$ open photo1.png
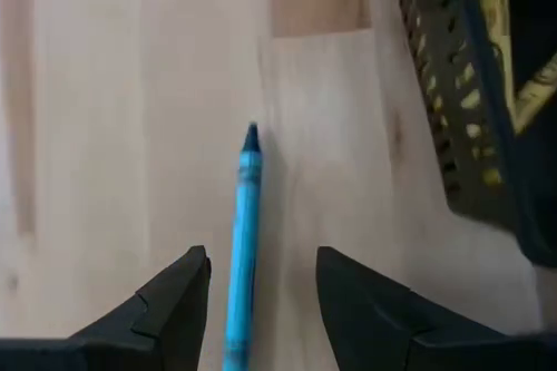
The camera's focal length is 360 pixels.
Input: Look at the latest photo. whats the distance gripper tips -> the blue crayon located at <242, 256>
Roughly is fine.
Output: 15 mm
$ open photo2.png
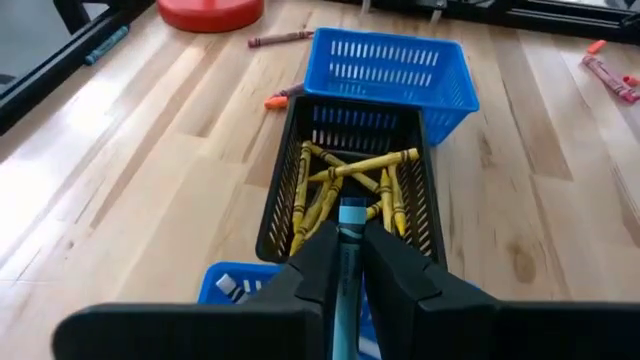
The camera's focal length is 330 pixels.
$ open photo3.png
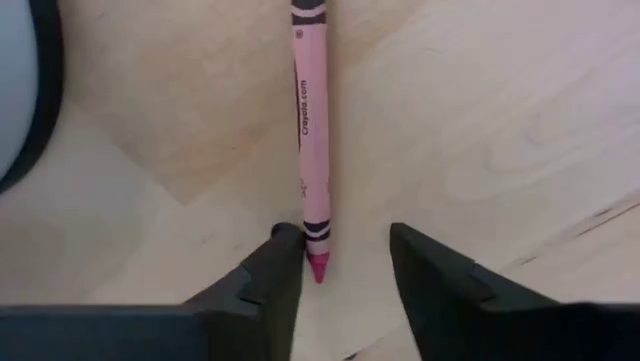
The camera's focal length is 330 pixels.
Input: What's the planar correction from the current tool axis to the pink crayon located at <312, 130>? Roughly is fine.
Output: left by 13 mm, up by 38 mm
